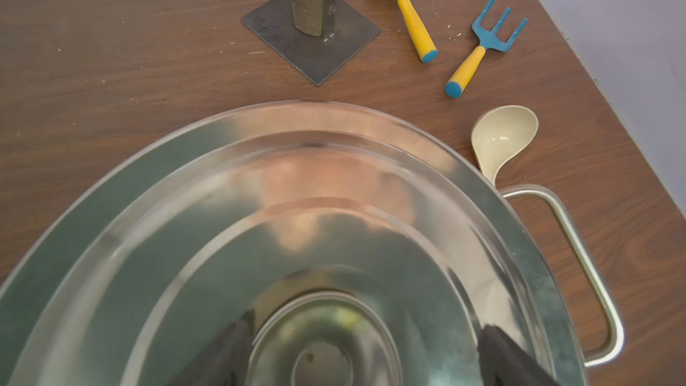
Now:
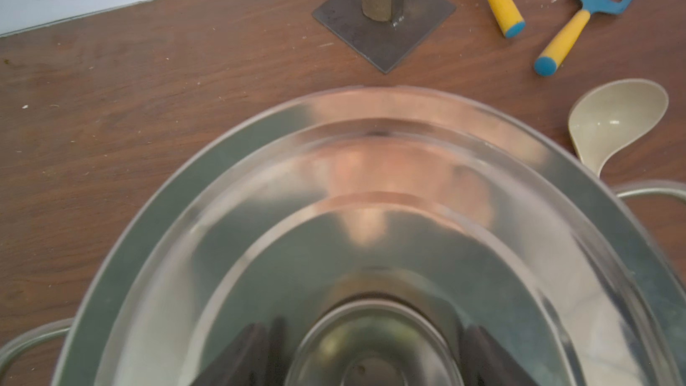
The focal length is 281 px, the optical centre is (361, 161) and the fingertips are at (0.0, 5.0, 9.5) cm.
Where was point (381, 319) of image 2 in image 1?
[326, 308]
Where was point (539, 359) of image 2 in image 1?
[452, 326]
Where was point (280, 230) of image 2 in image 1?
[227, 237]
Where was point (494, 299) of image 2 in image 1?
[418, 282]
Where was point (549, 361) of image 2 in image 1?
[459, 326]
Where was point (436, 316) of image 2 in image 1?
[373, 301]
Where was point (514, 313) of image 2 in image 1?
[433, 292]
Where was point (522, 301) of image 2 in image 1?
[439, 282]
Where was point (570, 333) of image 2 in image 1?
[473, 302]
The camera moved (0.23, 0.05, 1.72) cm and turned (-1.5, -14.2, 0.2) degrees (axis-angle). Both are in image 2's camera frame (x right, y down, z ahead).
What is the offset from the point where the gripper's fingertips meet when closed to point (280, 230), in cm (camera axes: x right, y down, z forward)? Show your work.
Same point in image 1: (227, 237)
Lens distortion: small, but non-square pixels can throw off triangulation
Estimated depth ≈ 12.1 cm
Right of the camera ≈ -3.5 cm
Down from the camera ≈ 2.8 cm
Offset = (right, down, depth) − fingertips = (-3.5, 2.8, 12.1) − (0.0, 5.0, 9.5) = (-3.5, -2.2, 2.6) cm
Between the fingers? no
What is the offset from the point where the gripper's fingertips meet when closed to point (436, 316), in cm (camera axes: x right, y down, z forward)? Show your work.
Same point in image 1: (373, 301)
Lens distortion: small, but non-square pixels can throw off triangulation
Estimated depth ≈ 10.6 cm
Right of the camera ≈ 2.8 cm
Down from the camera ≈ 5.5 cm
Offset = (right, down, depth) − fingertips = (2.8, 5.5, 10.6) − (0.0, 5.0, 9.5) = (2.8, 0.5, 1.1) cm
Between the fingers? maybe
